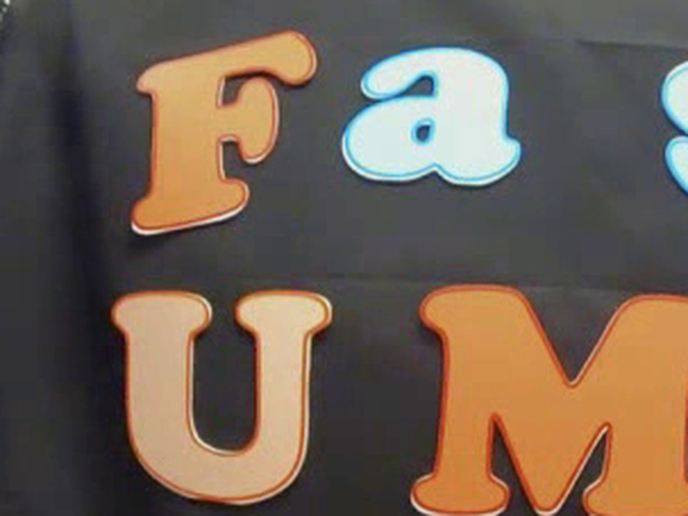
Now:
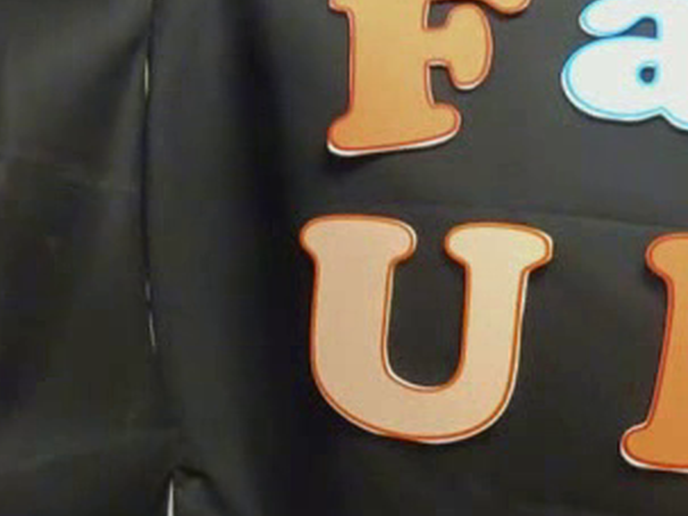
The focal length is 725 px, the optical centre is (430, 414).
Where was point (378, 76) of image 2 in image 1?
[176, 155]
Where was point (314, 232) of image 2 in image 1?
[123, 310]
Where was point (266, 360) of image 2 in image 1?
[95, 431]
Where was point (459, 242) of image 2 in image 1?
[248, 311]
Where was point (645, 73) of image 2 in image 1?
[422, 132]
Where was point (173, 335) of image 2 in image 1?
[7, 409]
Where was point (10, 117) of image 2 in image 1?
out of view
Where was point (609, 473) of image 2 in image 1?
out of view
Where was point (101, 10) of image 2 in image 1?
out of view
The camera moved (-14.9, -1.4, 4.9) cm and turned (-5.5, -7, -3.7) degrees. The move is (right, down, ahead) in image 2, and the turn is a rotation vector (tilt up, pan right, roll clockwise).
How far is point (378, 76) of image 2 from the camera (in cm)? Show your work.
Match in image 1: (176, 155)
Lens distortion: too large to triangulate
Depth by eye ≈ 88.2 cm
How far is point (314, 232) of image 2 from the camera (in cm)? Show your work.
Match in image 1: (123, 310)
Lens distortion: too large to triangulate
Depth by eye ≈ 94.4 cm
